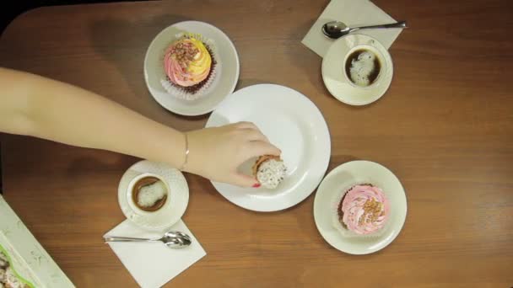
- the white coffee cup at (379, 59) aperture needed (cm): 6.9
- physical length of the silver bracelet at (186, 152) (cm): 5.7
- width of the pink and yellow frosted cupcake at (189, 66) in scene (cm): 8.0
